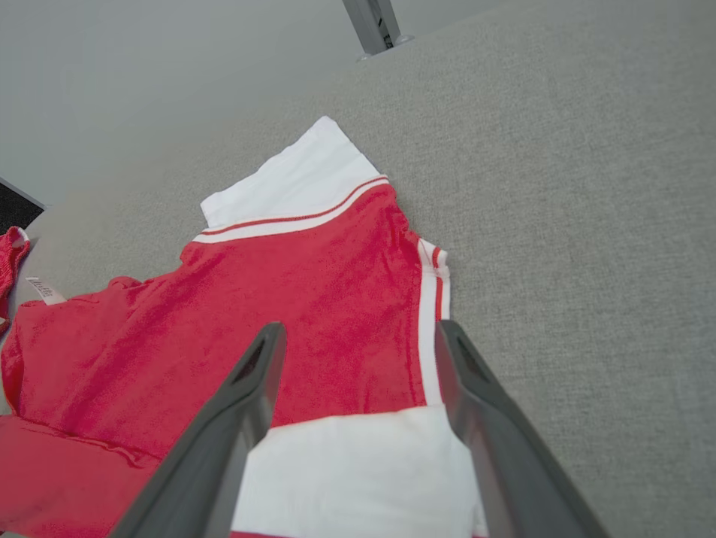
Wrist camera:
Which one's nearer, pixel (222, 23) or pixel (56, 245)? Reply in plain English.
Should be pixel (56, 245).
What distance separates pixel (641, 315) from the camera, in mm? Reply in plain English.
154 millimetres.
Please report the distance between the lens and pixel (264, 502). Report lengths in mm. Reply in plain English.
164 millimetres.
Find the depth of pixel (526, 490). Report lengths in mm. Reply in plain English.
Its depth is about 60 millimetres.
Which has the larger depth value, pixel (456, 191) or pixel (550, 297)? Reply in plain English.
Looks like pixel (456, 191).
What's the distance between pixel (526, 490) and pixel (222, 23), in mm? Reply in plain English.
~741 millimetres
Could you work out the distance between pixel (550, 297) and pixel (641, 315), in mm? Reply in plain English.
About 36 millimetres, straight-line.
